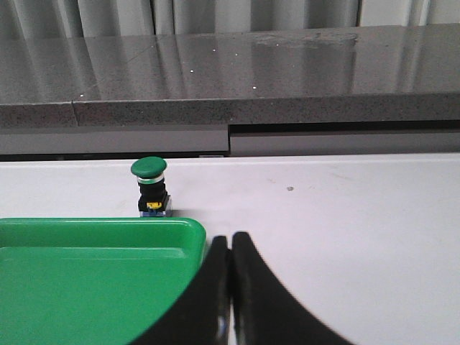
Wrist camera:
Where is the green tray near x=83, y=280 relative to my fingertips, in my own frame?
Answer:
Left: 14.2 centimetres, down: 15.3 centimetres and forward: 18.1 centimetres
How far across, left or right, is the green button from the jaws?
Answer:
Left: 8.9 centimetres
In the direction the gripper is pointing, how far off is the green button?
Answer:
25.3 centimetres
